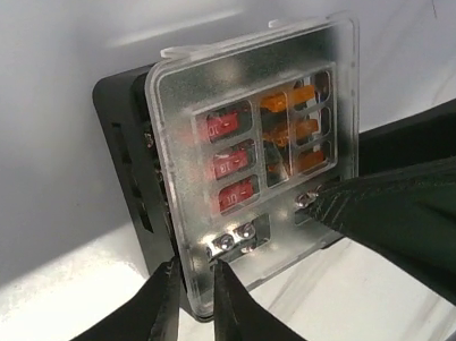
> Across, is the fuse box bigger than 4.3 centimetres? Return JSON.
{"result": true}
> Depth reading at the red fuse at (x=235, y=194) (centimeters)? Return JSON.
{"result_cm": 13.7}
> What is the direct line distance between the red fuse at (x=235, y=194) and the fuse box at (x=227, y=133) (centimeters)? Return JSON.
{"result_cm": 2.0}
